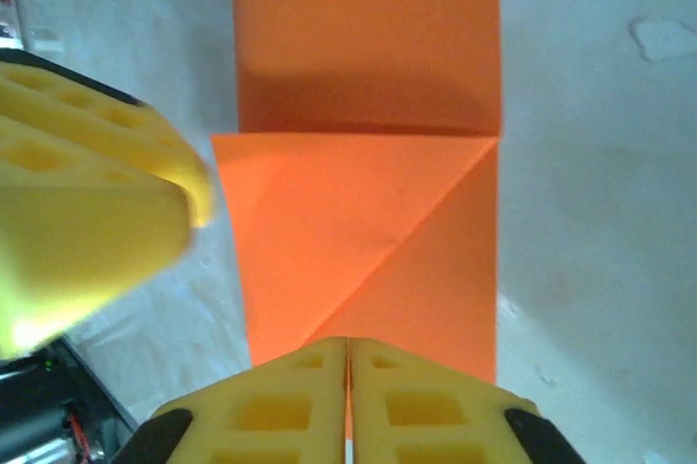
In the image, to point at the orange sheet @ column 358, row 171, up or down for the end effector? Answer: up
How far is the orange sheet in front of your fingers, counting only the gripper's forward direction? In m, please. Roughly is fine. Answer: 0.05
